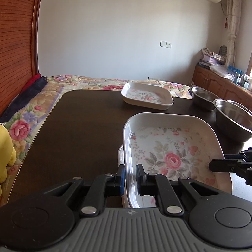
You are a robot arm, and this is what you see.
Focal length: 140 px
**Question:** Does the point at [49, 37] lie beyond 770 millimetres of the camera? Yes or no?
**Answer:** yes

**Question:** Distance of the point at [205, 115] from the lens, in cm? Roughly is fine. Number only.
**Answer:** 40

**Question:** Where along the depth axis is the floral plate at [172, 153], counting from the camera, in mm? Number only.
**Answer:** 195

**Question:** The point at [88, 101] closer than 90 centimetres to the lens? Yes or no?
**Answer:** yes

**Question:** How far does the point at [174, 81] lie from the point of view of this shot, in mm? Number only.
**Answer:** 2163

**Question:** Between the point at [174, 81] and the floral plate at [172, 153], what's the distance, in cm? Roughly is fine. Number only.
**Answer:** 222

